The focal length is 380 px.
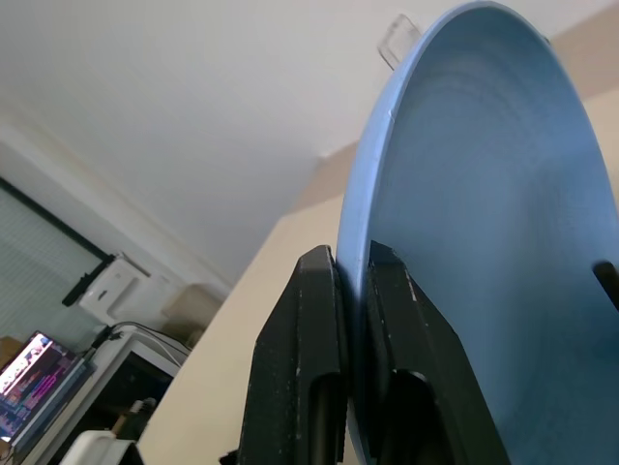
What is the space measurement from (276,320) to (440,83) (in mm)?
105

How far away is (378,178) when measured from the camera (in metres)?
0.08

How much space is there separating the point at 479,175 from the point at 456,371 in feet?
0.37

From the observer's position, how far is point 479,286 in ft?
0.48

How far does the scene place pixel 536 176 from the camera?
181mm

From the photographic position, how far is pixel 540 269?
17.6 centimetres

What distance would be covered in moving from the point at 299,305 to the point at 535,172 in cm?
16.3

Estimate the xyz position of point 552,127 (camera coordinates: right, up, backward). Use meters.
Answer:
(0.118, 0.049, -0.179)

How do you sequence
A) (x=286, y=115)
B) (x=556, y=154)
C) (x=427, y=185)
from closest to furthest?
(x=427, y=185) → (x=556, y=154) → (x=286, y=115)

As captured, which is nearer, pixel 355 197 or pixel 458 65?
pixel 355 197

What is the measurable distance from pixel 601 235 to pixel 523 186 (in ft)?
0.16

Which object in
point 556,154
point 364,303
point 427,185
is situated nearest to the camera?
point 364,303

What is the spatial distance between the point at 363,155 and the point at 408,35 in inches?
24.23

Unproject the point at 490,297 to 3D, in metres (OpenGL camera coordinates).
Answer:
(0.074, -0.026, -0.151)

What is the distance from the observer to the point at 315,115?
825 mm

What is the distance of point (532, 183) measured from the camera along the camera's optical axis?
0.18 metres

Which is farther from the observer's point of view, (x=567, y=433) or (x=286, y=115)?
(x=286, y=115)

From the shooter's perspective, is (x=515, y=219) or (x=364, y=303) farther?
(x=515, y=219)

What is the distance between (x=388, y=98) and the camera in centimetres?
8.9

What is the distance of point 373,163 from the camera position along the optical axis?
8.1cm

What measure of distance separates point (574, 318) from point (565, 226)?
0.04 metres

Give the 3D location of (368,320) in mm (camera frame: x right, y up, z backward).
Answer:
(12, -16, -70)

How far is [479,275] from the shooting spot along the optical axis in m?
0.15
